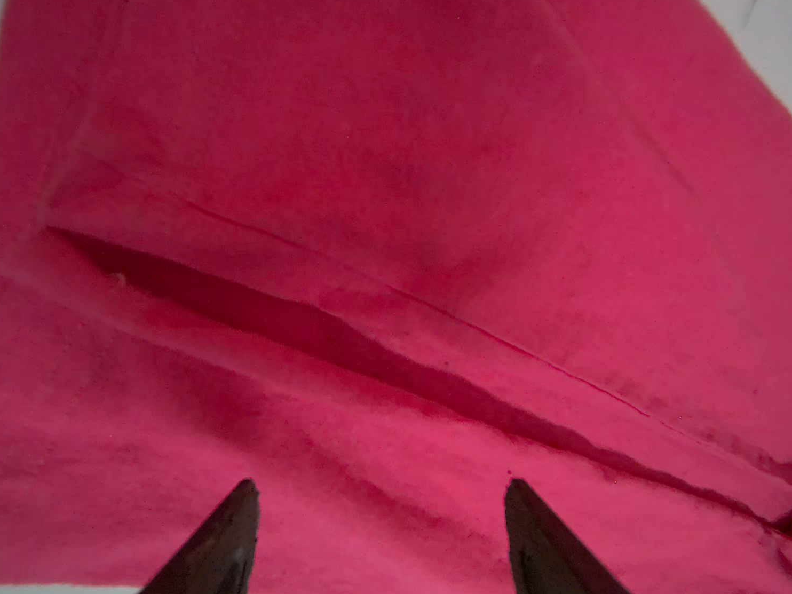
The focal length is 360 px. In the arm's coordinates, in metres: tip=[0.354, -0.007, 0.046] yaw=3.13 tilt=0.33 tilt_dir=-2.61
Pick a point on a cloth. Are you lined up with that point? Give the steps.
Cloth: pixel (390, 247)
Spot straight below the gripper: (348, 424)
Offset right in the picture ≈ 0.014 m
Offset up in the picture ≈ 0.058 m
Picture right, in the arm's axes = (cos(yaw), sin(yaw)) = (cos(3.13), sin(3.13)) = (-1.000, 0.012)
Picture up, in the arm's axes = (-sin(yaw), cos(yaw)) = (-0.012, -1.000)
Move = offset right × picture right + offset up × picture up = 0.014 × (-1.000, 0.012) + 0.058 × (-0.012, -1.000) = (-0.015, -0.058) m
Target = tip + move = (0.354, -0.007) + (-0.015, -0.058) = (0.339, -0.065) m
Length of the move = √((-0.015)² + (-0.058)²) = 0.060 m
Lined up (within 0.02 m)? 0.060 ≥ 0.02, so no
